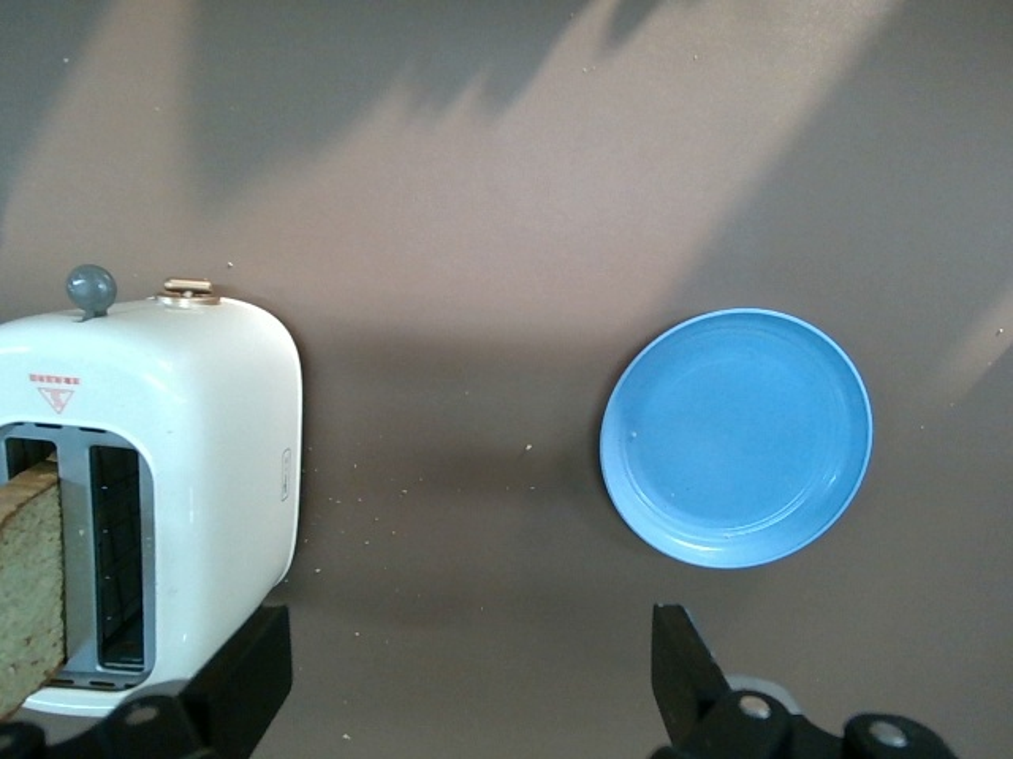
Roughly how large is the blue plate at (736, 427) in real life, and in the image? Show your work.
Actual size ≈ 19.8 cm
Edges: (602, 438), (871, 438)
Size in the image = 871 - 602 = 269 px
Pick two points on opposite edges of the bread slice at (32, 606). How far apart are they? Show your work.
Actual size ≈ 11.5 cm
Edges: (32, 467), (32, 693)
Size in the image = 693 - 467 = 226 px
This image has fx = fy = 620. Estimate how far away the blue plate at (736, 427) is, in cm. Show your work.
Distance from the camera = focal length · actual size / size in the image = 620 · 19.8 / 269 = 45.6 cm
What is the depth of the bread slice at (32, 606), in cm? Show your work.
Distance from the camera = focal length · actual size / size in the image = 620 · 11.5 / 226 = 31.5 cm
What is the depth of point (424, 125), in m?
0.427
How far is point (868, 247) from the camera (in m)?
0.444
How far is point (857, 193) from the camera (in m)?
0.436
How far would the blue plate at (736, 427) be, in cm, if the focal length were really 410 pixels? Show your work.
Distance from the camera = focal length · actual size / size in the image = 410 · 19.8 / 269 = 30.2 cm
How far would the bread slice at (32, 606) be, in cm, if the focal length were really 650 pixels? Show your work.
Distance from the camera = focal length · actual size / size in the image = 650 · 11.5 / 226 = 33.1 cm
